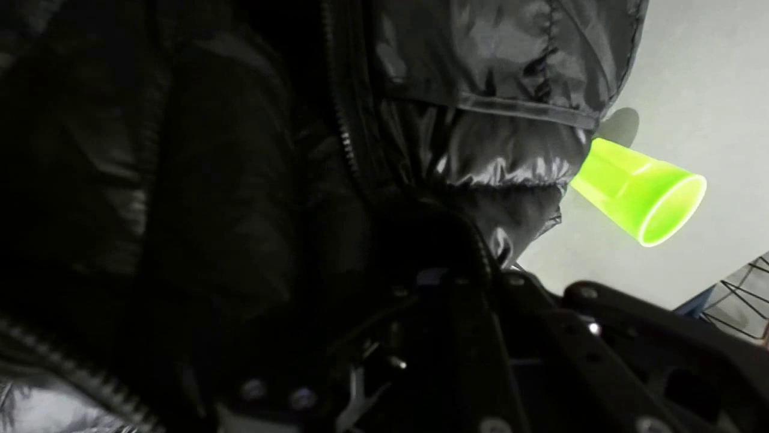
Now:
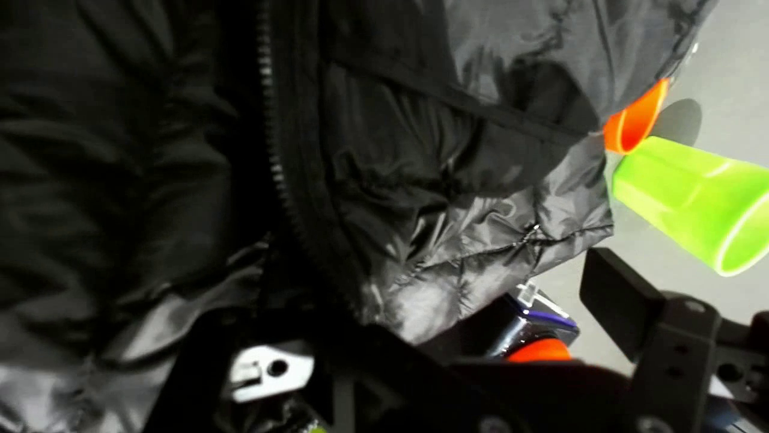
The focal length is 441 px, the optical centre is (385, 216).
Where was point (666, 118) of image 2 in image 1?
[610, 123]
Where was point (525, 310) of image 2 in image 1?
hidden
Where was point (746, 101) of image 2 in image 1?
[676, 103]
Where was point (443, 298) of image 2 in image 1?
hidden
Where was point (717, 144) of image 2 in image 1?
[654, 137]
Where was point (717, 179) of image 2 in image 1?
[641, 176]
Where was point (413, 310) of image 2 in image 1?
hidden
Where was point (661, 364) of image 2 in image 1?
on the gripper
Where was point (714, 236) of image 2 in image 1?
[636, 219]
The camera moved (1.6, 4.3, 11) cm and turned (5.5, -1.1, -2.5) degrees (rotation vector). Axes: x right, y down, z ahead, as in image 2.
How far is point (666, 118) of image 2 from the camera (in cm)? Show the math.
In image 1: (610, 123)
Lens distortion: small
Without the rotation = (610, 123) rotated by (-5.5, 1.1, 2.5) degrees = (620, 176)
Parallax in y = 176 - 118 = 58 px
Pixels from centre = 176 - 216 = -40 px
Depth = (focal length * move down - pixels from centre * move ahead) / parallax = (441 * 4.3 - (-40) * 11) / 58 = (1896.3 - (-440)) / 58 = 2336.3 / 58 = 40.3 cm
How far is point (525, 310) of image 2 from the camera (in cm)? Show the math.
In image 1: hidden, so can't triangulate
Estimated depth ≈ 33.9 cm
